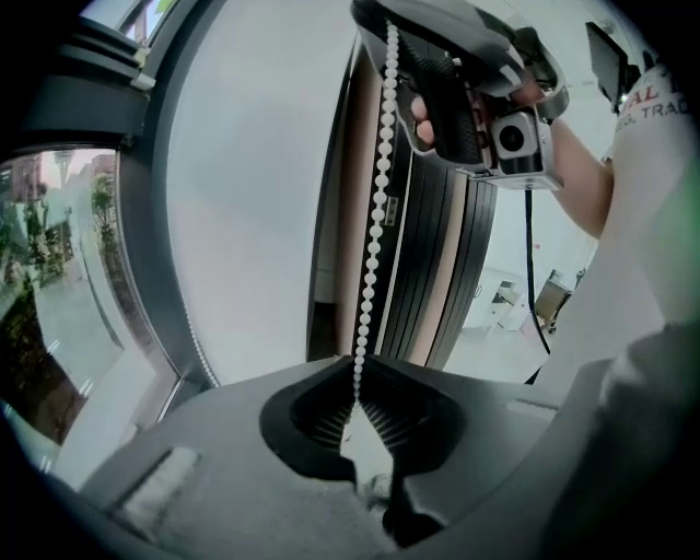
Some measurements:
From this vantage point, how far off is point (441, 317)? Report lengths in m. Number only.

0.538

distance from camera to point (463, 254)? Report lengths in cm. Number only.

44.1

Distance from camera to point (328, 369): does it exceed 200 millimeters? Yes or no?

no

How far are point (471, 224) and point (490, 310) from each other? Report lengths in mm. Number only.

1408

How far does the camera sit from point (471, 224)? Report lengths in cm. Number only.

40.3

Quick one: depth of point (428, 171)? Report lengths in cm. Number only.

33.4

